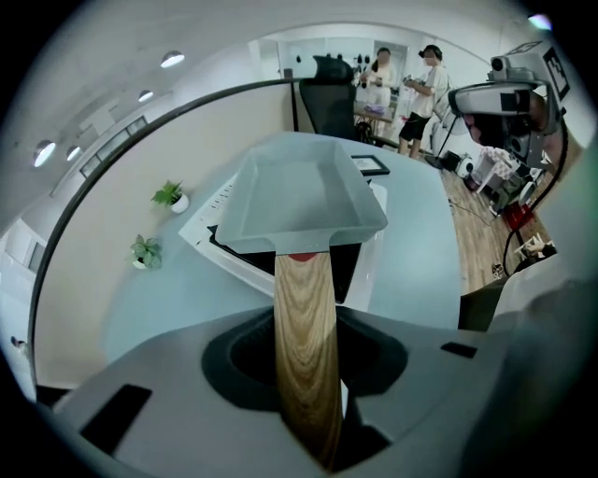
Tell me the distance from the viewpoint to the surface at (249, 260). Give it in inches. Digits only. 7.2
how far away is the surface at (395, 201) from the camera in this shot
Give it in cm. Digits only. 34.2
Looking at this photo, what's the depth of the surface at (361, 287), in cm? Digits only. 16.0
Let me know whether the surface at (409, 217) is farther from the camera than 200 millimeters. Yes
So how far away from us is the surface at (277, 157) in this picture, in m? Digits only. 0.206
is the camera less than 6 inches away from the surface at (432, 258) No
